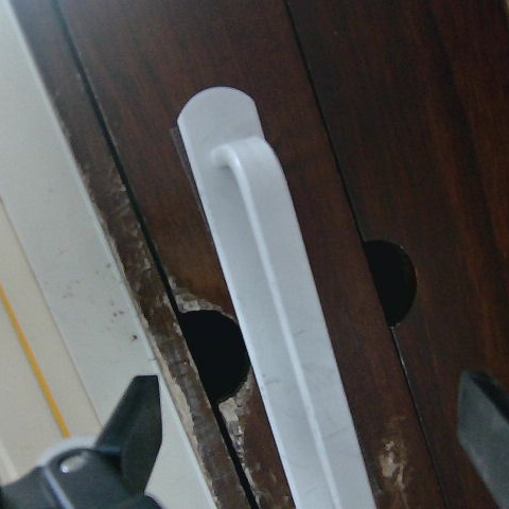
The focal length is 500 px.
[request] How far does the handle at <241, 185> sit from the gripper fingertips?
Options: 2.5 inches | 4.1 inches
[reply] 2.5 inches
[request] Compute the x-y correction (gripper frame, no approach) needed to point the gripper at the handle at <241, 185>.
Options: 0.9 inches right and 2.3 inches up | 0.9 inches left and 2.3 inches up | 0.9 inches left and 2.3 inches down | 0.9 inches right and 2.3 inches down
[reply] 0.9 inches left and 2.3 inches up
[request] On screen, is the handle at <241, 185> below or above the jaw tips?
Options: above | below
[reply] above
